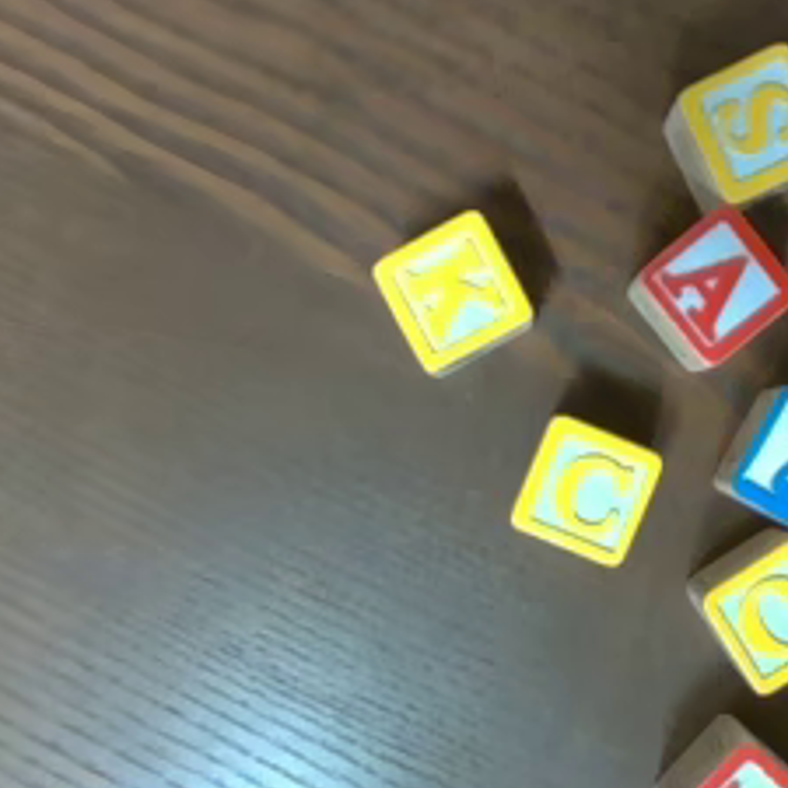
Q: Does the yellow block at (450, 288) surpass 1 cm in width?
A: yes
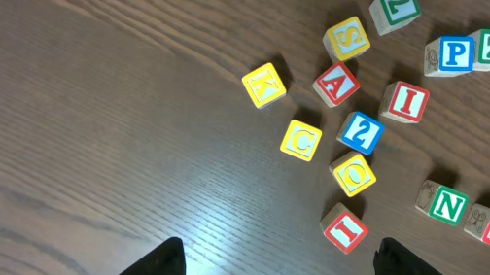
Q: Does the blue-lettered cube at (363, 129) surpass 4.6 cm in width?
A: no
